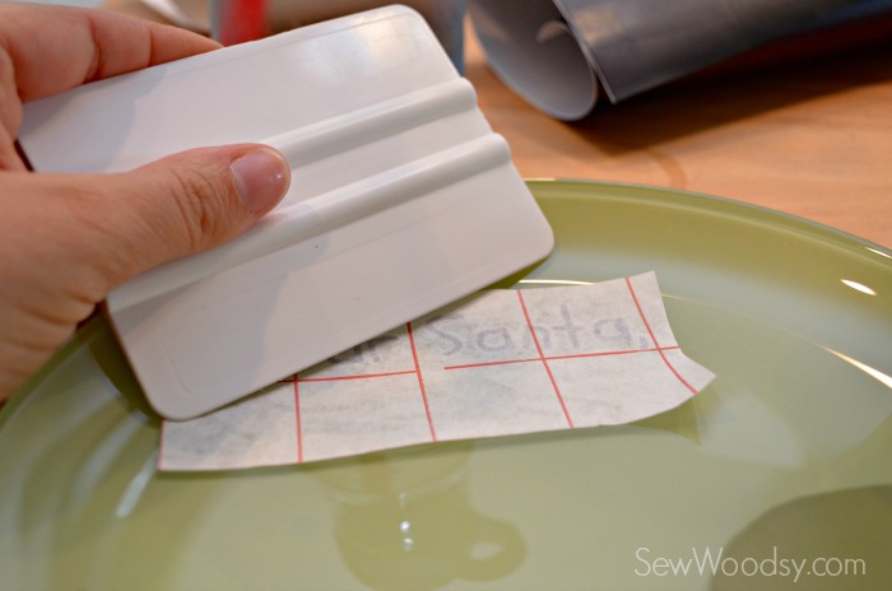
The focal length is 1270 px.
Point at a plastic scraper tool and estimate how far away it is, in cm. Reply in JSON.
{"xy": [337, 217], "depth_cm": 27.1}
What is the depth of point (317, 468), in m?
0.248
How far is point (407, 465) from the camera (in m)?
0.249
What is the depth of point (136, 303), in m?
0.250
